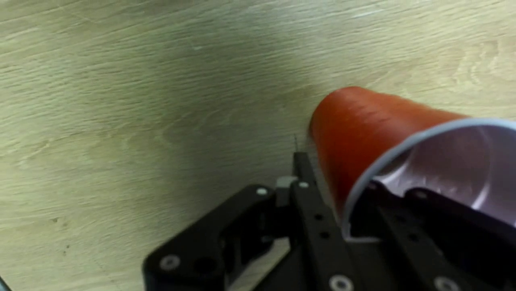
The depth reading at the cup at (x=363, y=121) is 154 mm.
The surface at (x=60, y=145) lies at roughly 227 mm from the camera.
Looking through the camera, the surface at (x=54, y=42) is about 197 mm away.
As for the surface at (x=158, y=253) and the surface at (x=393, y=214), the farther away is the surface at (x=393, y=214).
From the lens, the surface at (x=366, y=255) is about 90 mm away.
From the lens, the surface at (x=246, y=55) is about 212 mm away.
